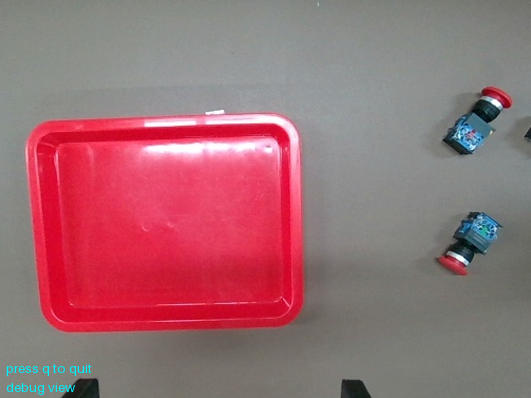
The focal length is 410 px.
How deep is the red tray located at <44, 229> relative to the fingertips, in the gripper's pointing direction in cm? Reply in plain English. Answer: The gripper's remaining advance to be level with the red tray located at <44, 229> is 34.2 centimeters.
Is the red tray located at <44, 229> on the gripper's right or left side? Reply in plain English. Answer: Relative to my fingers, the red tray located at <44, 229> is on my left.
